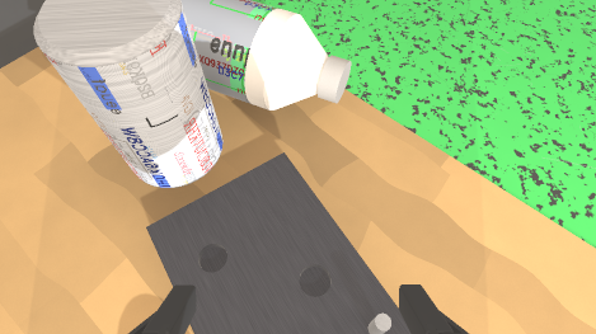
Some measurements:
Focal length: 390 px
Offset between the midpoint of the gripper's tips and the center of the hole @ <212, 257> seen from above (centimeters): 6
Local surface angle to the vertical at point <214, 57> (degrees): 32
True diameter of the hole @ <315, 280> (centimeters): 2
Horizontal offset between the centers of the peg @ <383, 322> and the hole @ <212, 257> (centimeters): 10
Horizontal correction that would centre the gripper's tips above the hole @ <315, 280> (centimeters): 2
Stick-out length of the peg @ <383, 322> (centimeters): 2
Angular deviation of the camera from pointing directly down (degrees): 30
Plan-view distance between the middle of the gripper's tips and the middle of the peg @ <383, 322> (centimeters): 4
